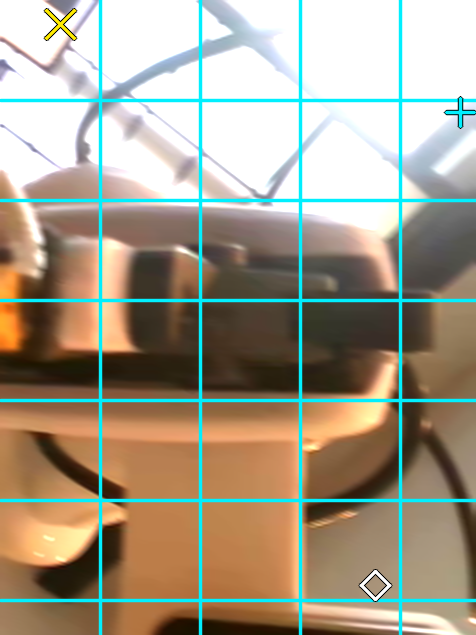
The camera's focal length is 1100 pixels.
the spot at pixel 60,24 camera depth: 8 ft
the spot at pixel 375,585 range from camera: 10 ft
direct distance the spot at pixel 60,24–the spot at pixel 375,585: 6 ft
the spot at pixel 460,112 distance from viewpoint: 11 ft
